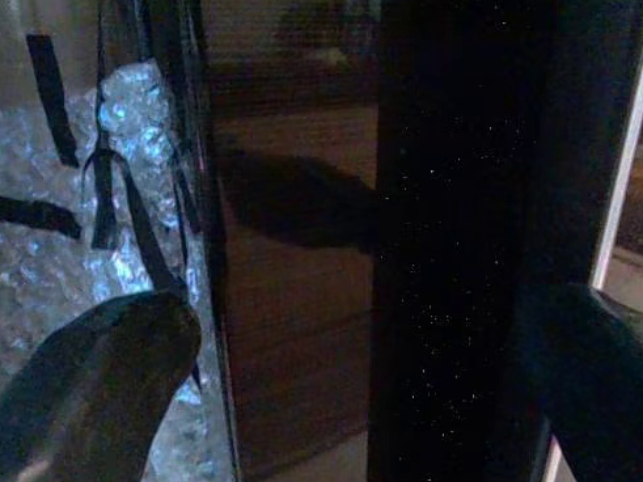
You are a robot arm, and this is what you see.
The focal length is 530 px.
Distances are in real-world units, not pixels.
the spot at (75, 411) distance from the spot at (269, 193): 60 millimeters
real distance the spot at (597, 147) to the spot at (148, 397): 93 millimeters
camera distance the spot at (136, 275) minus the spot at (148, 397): 75 millimeters
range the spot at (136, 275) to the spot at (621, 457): 130 millimeters
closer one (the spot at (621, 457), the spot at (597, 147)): the spot at (621, 457)
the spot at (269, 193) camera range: 111 millimeters
